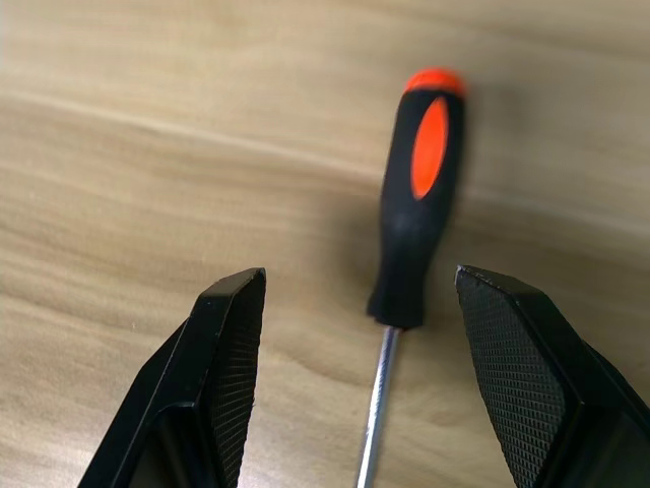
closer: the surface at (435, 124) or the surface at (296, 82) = The surface at (435, 124)
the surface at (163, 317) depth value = 15.3cm
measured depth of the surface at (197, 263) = 15.7cm
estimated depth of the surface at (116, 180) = 16.7cm
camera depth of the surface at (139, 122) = 17.2cm
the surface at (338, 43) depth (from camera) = 17.4cm
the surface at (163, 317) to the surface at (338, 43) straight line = 13.6cm
